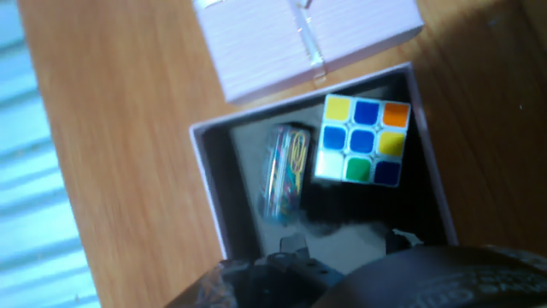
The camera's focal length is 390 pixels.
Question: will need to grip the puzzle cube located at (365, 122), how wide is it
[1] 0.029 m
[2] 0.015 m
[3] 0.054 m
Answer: [3] 0.054 m

